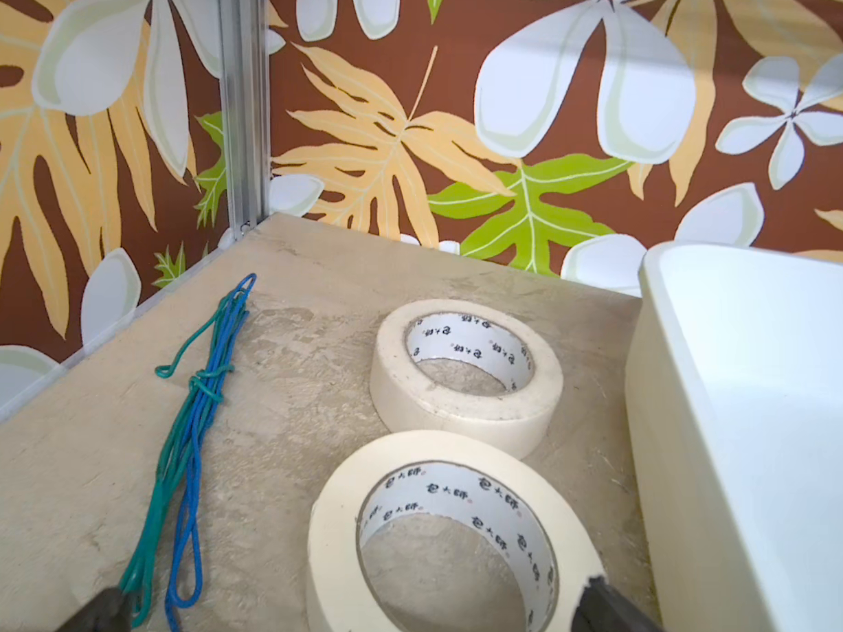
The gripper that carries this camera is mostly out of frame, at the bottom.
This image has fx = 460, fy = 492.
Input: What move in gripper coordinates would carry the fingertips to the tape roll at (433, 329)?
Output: 0.050 m right, then 0.043 m down, then 0.230 m forward.
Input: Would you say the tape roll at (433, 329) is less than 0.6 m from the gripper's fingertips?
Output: Yes.
